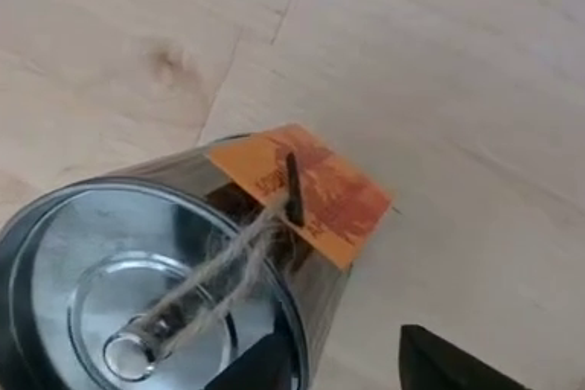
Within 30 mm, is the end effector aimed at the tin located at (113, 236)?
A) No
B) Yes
A)
